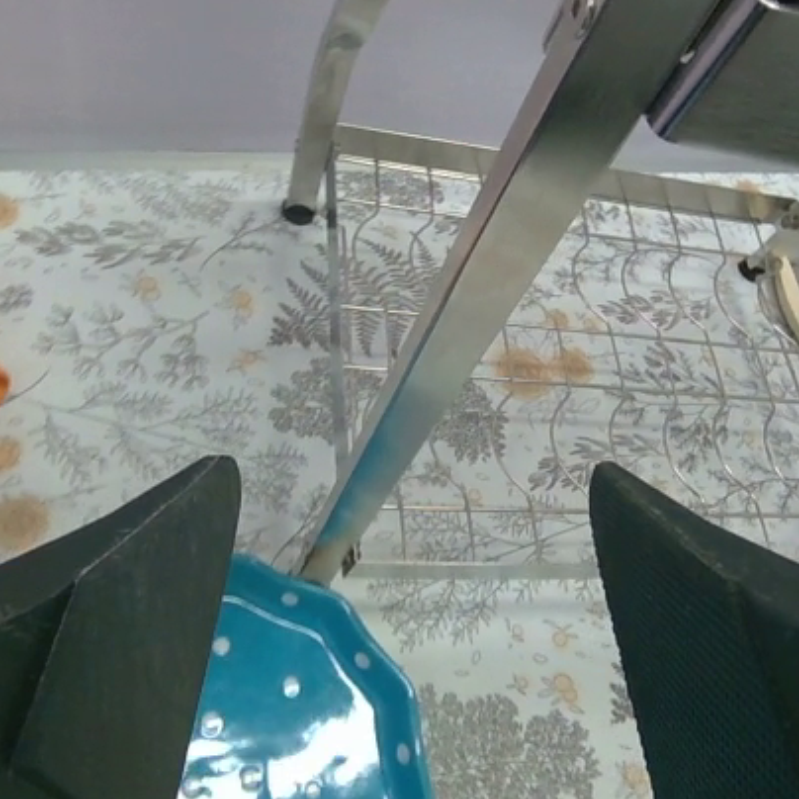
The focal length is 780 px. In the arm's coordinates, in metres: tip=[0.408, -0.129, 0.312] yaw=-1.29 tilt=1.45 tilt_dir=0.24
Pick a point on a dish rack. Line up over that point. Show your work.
Dish rack: at (661, 34)
Spot straight below the gripper: (251, 700)
Offset right in the picture ~ 0.024 m
Offset up in the picture ~ 0.054 m
Picture right, in the arm's axes = (cos(yaw), sin(yaw)) = (cos(-1.29), sin(-1.29)) = (0.277, -0.961)
Picture up, in the arm's axes = (-sin(yaw), cos(yaw)) = (0.961, 0.277)
Move = offset right * picture right + offset up * picture up = 0.024 * (0.277, -0.961) + 0.054 * (0.961, 0.277) = (0.059, -0.008) m
Target = tip + move = (0.408, -0.129) + (0.059, -0.008) = (0.467, -0.137) m
Length of the move = sqrt(0.059**2 + (-0.008)**2) = 0.060 m
Lined up already (within 0.02 m)? 0.060 >= 0.02, so no
